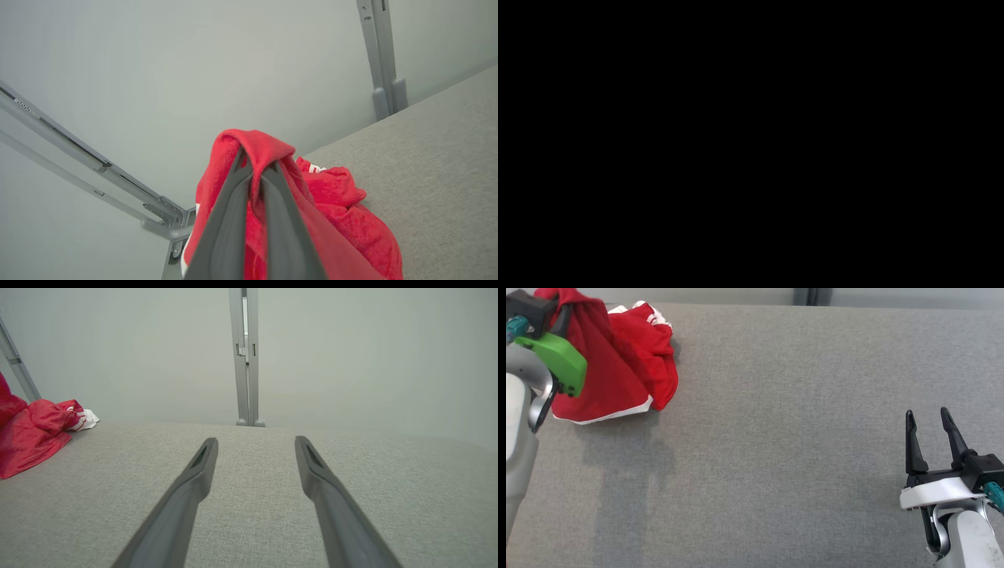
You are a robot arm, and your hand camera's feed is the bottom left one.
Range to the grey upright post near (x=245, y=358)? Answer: 621 mm
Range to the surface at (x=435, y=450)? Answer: 317 mm
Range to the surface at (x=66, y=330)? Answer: 683 mm
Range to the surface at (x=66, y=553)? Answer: 177 mm
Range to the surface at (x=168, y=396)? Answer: 739 mm
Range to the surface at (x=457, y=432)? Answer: 600 mm
